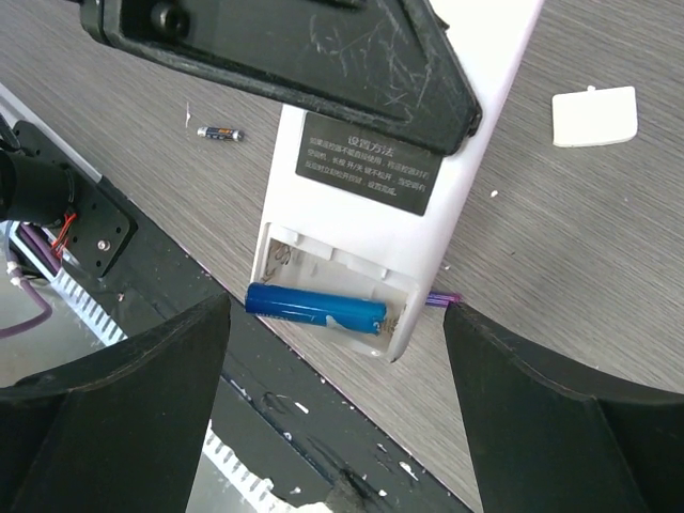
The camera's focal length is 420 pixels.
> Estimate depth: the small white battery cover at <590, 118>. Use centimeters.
Approximately 27.4 centimeters.
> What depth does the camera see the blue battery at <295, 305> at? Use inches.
About 4.9 inches from the camera.
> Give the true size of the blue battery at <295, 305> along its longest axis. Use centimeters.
Probably 4.2 centimeters.
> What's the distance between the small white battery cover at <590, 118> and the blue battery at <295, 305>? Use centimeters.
Estimated: 25.6 centimeters.
